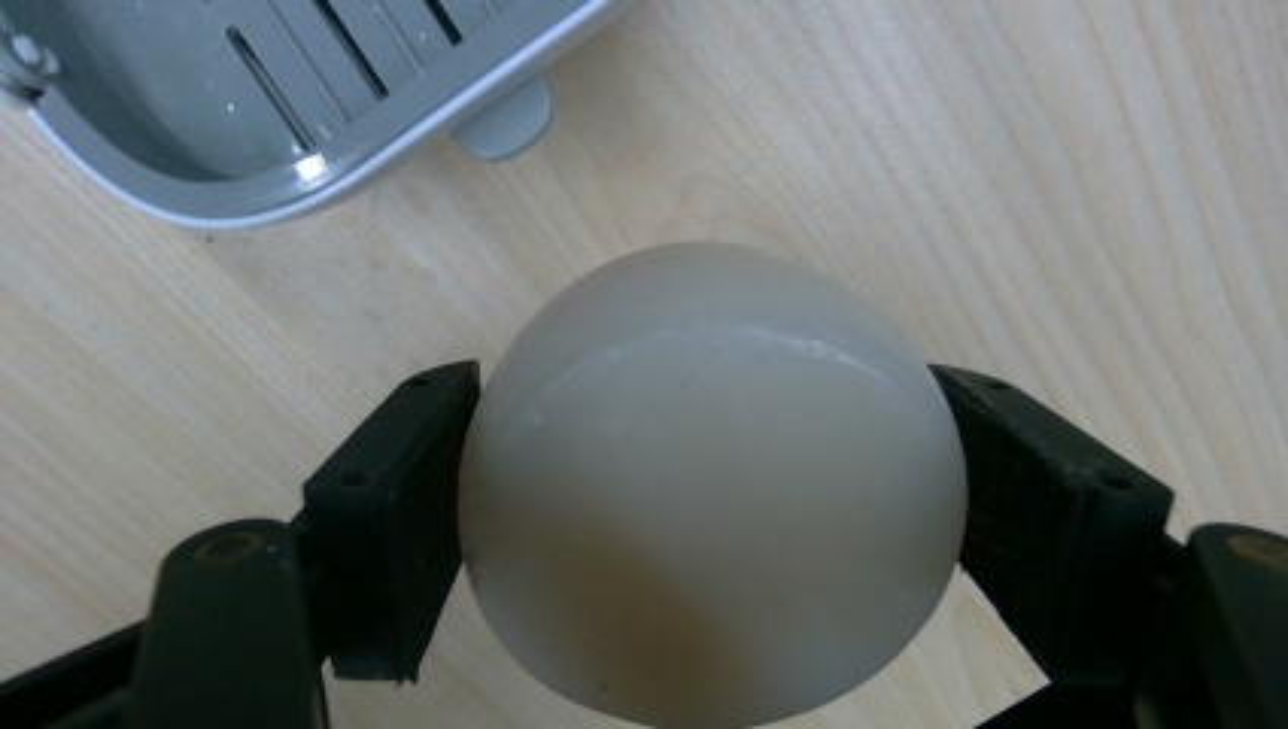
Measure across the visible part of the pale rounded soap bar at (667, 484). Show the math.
Real size ≈ 6.2 cm
Endpoints: (463, 484), (964, 484)
Apparent size = 964 - 463 = 501 px
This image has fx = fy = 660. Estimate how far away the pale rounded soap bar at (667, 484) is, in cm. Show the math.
Distance from the camera = focal length × real size / apparent size = 660 × 6.2 / 501 = 8.2 cm
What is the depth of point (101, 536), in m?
0.19
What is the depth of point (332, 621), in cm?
6.9
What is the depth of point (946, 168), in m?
0.17
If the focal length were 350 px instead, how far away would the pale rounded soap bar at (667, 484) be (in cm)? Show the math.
Distance from the camera = focal length × real size / apparent size = 350 × 6.2 / 501 = 4.3 cm
